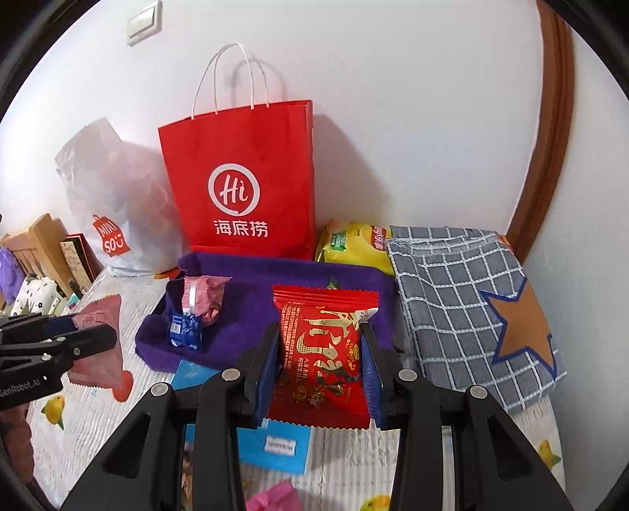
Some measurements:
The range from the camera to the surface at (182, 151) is 11.1 inches.
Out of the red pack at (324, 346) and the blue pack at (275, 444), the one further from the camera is the blue pack.
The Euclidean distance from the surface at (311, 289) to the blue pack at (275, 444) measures 5.8 inches.
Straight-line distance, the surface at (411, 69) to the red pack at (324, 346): 16.4 inches.
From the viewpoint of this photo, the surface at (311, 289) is 4.9 inches away.
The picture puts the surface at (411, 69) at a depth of 10.6 inches.
